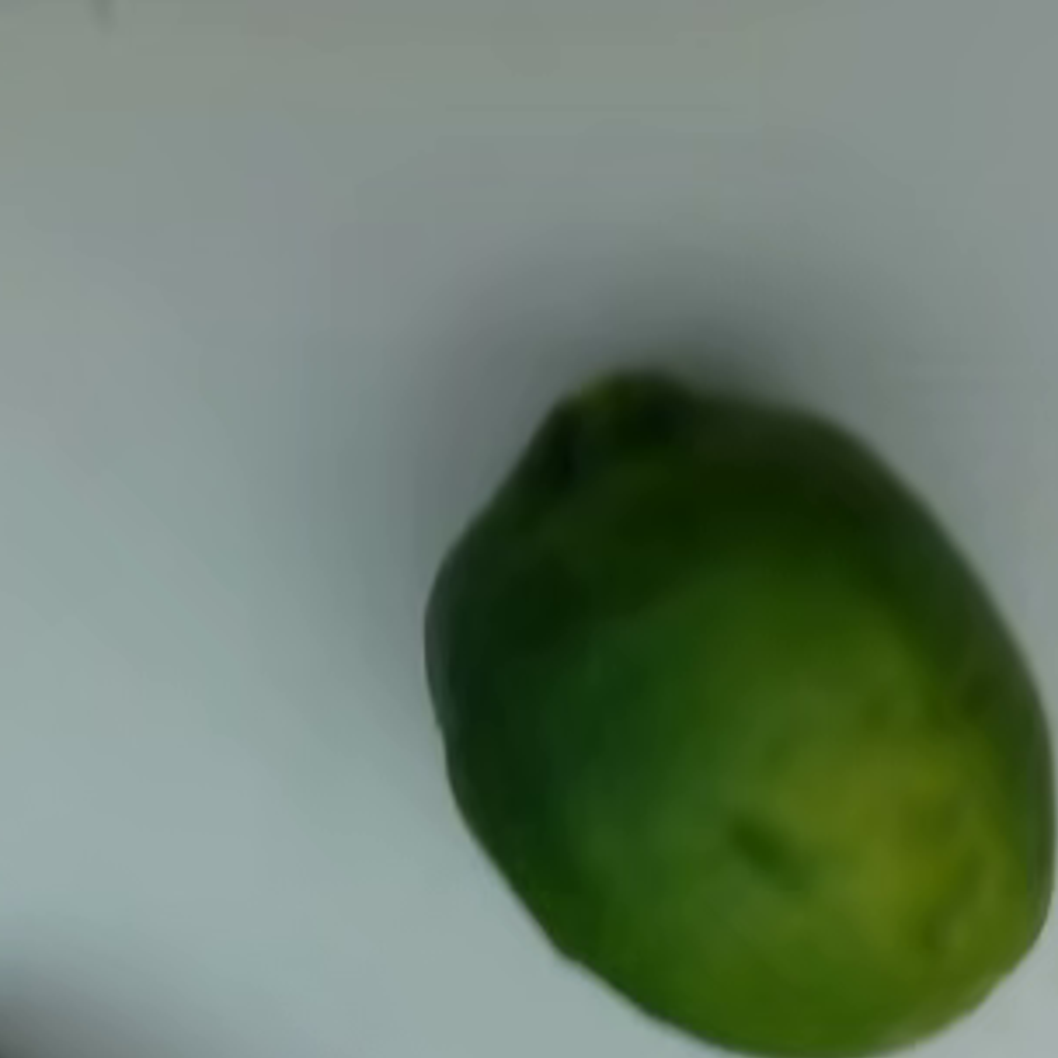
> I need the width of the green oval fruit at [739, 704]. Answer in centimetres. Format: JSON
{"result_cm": 6.2}
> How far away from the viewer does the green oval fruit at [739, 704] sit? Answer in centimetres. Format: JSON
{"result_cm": 22.2}
